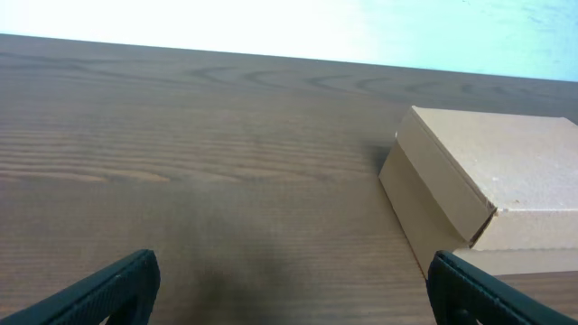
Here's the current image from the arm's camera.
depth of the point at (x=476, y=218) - 211 mm
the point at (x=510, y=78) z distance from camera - 712 mm
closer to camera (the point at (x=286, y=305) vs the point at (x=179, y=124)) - the point at (x=286, y=305)
